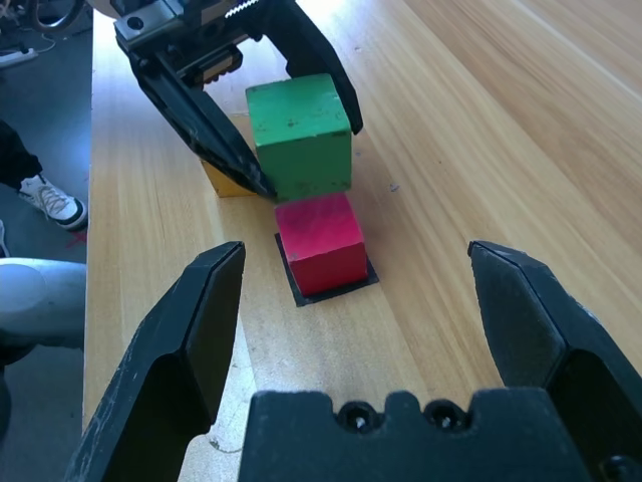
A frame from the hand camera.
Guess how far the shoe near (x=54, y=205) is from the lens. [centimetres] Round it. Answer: 133 centimetres
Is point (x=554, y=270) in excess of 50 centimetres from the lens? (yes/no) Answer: no
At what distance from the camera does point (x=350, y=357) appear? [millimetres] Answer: 207 millimetres
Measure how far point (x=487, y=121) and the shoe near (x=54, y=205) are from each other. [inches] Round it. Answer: 57 inches
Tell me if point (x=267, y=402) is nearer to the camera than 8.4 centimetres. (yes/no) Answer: yes
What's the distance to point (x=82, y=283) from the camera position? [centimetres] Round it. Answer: 46 centimetres
